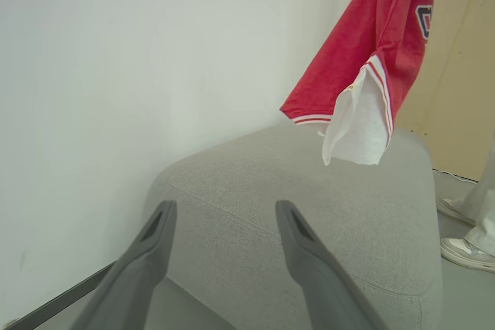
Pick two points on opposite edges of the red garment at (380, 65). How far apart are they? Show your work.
Actual span ≈ 12.4 cm
Endpoints: (325, 42), (414, 80)
Span in pixels = √((414 - 325)² + (80 - 42)²) = 97 px
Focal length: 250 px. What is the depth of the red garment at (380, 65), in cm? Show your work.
Depth = focal length · actual span / span in pixels = 250 · 12.4 / 97 = 32.0 cm
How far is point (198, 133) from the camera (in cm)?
74.2
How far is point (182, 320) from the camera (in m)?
0.58
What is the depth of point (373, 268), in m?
0.33
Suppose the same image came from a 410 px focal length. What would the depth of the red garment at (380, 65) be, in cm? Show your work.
Depth = focal length · actual span / span in pixels = 410 · 12.4 / 97 = 52.4 cm
